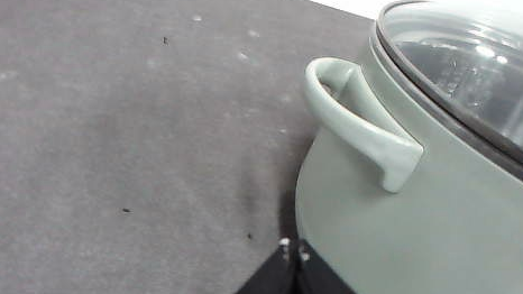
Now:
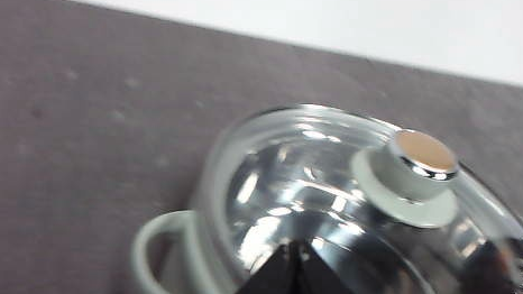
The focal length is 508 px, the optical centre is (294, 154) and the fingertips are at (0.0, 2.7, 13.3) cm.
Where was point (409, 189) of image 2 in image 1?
out of view
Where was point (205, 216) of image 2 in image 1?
[382, 66]
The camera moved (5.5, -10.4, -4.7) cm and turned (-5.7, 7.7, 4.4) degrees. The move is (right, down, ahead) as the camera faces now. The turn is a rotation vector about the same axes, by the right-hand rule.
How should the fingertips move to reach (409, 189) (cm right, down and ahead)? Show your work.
Same point in image 1: out of view, so can't triangulate
Depth by eye ≈ 29.1 cm
Right of the camera = (x − centre x) × depth / focal length = (409 − 294) × 29.1 / 508 = 6.6 cm
Down from the camera = (y − centre y) × depth / focal length = (189 − 154) × 29.1 / 508 = 2.0 cm
From the fingertips = (right, down, depth) − fingertips = (6.6, 2.0, 29.1) − (0.0, 2.7, 13.3) = (6.6, -0.7, 15.8) cm
Is that point where the fingertips would close? no
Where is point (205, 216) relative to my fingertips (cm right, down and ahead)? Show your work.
Same point in image 1: (382, 66)
Lens distortion: small
Without the rotation = (382, 66) rotated by (5.7, -7.7, -4.4) degrees = (305, 10)
Shift in y = 10 − 216 = -206 px
Pixels from centre = 10 − 154 = -144 px
Depth = (focal length × move down − pixels from centre × move ahead) / shift = (508 × (-10.4) − (-144) × (-4.7)) / (-206) = (-5283.2 − 676.8) / (-206) = -5960 / (-206) = 28.9 cm
Right of the camera = (x − centre x) × depth / focal length = (205 − 294) × 28.9 / 508 = -5.1 cm
Down from the camera = (y − centre y) × depth / focal length = (216 − 154) × 28.9 / 508 = 3.5 cm
From the fingertips = (right, down, depth) − fingertips = (-5.1, 3.5, 28.9) − (0.0, 2.7, 13.3) = (-5.1, 0.8, 15.6) cm
Is that point where the fingertips would close? no
